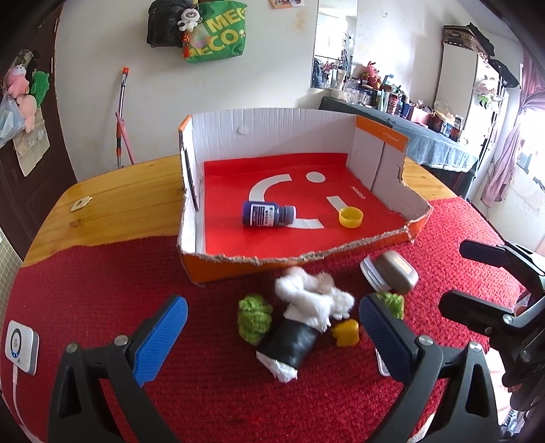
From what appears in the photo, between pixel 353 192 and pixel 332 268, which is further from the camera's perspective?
pixel 353 192

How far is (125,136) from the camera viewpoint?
84.8 centimetres

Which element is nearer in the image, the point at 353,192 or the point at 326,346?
the point at 326,346

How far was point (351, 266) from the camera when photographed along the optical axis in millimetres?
206

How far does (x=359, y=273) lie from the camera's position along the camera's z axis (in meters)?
0.20

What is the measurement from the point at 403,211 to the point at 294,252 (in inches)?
6.89

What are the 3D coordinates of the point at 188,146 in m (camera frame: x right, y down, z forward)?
(-0.101, -0.107, 0.218)

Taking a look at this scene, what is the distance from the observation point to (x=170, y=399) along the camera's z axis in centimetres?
10.6

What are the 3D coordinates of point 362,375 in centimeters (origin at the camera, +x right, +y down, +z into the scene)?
(7.1, 11.0, 12.7)

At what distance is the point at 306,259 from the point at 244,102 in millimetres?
1277

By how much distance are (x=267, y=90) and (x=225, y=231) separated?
123.1 centimetres

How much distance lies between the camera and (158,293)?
171 millimetres

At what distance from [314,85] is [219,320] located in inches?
57.24

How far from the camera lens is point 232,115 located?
27.0 cm

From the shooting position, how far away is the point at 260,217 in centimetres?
22.3

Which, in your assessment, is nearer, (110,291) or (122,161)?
(110,291)

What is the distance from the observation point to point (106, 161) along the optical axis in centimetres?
103.4

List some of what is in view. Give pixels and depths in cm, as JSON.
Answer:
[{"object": "wooden tabletop", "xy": [129, 201], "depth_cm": 28.4}, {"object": "red cloth", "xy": [102, 293], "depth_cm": 16.0}, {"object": "black-and-white plush toy", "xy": [307, 314], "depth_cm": 14.3}, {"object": "yellow cap", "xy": [351, 217], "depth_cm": 25.1}, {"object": "cardboard box", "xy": [279, 131], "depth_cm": 30.6}, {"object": "dark blue bottle", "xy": [267, 214], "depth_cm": 22.1}]
